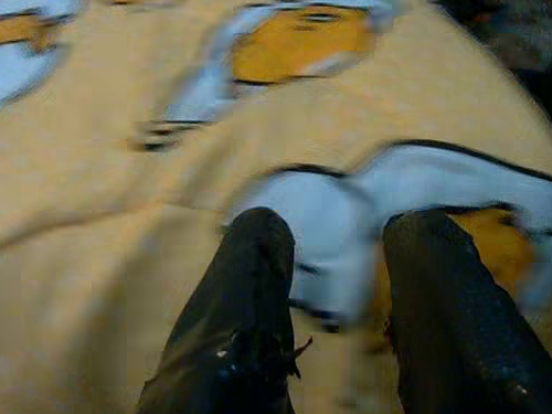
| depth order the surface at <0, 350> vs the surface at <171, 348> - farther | surface at <0, 350> |
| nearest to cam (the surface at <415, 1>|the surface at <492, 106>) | surface at <492, 106> |
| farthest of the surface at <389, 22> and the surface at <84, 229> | surface at <389, 22> |
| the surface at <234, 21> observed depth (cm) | 38 |
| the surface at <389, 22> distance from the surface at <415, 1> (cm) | 6 |
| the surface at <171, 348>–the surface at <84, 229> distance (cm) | 22 |
